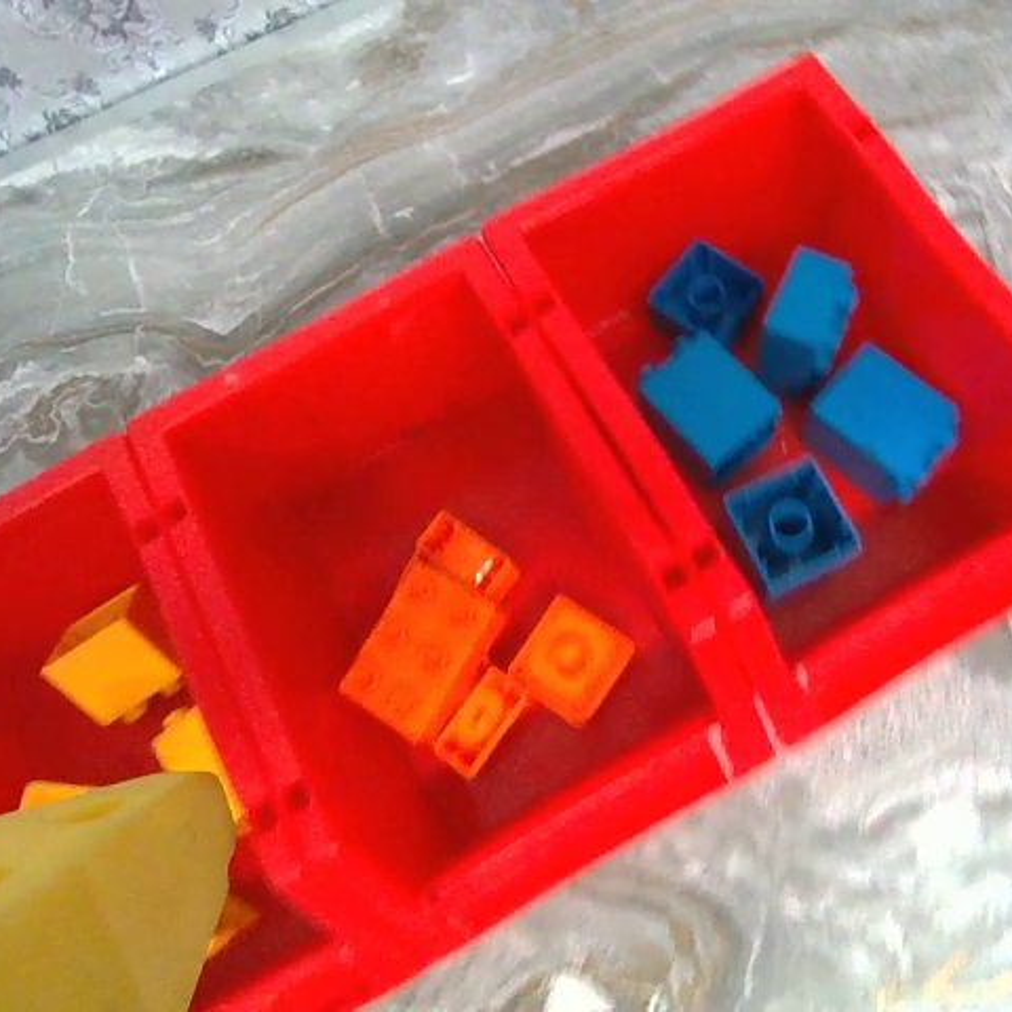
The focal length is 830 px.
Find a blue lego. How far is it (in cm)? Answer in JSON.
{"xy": [880, 422], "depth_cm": 26.9}
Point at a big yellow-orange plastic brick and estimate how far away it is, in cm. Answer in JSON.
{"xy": [112, 663], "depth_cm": 27.7}
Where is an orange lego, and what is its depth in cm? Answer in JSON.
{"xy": [570, 663], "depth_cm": 27.6}
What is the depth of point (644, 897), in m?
0.27
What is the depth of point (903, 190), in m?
0.24
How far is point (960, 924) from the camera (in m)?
0.26
